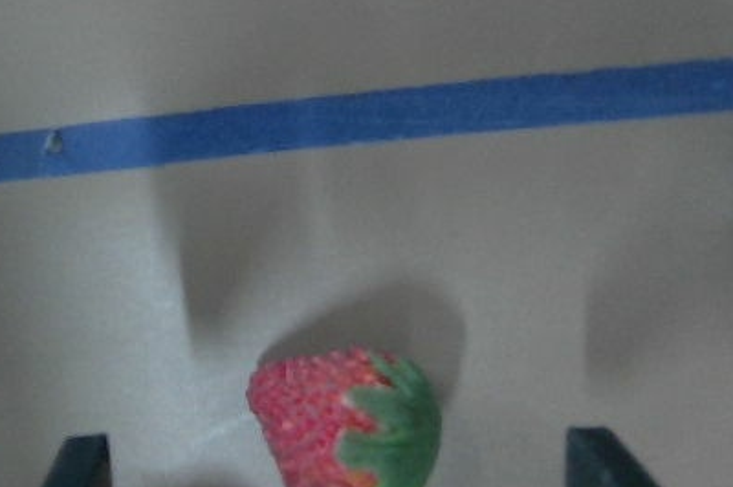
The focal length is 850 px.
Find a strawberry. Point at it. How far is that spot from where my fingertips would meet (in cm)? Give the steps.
Where the fingertips would meet: pixel (334, 461), depth ~ 16.0 cm
Strawberry: pixel (350, 425), depth ~ 14.5 cm
Ahead = object depth - fingertip depth = 14.5 - 16.0 = -1.5 cm
Right of the fingertips ~ 0.2 cm
Down from the fingertips ~ -1.2 cm
Distance = sqrt(ahead**2 + right**2 + down**2) = sqrt((-1.5)**2 + 0.2**2 + (-1.2)**2) = 1.9 cm
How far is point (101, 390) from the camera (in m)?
0.179
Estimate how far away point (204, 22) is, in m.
0.162
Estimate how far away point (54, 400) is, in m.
0.181
